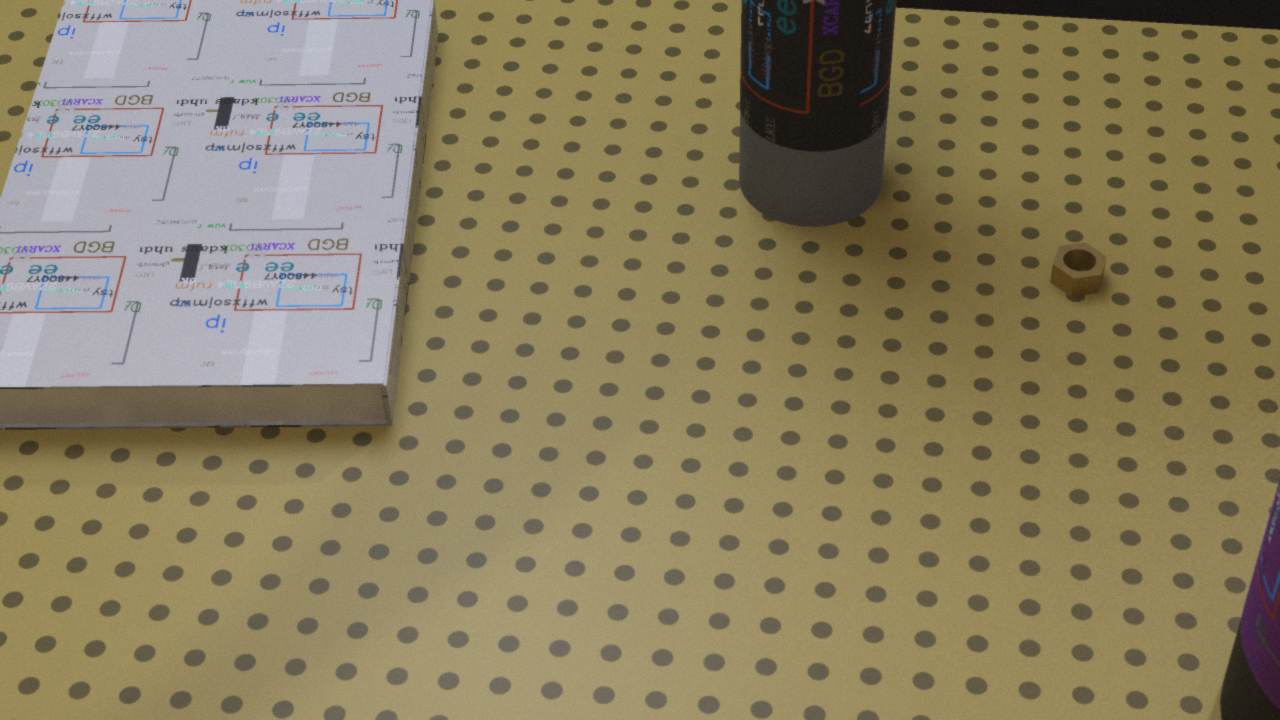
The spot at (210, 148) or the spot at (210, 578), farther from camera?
the spot at (210, 148)

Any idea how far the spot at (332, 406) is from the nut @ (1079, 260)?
30.1 cm

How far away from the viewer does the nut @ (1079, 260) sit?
87.0 cm

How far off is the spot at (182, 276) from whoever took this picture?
84.7 cm

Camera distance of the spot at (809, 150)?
86.6 cm

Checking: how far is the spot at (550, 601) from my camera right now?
76.0 cm

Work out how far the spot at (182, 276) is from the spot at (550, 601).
20.7 cm

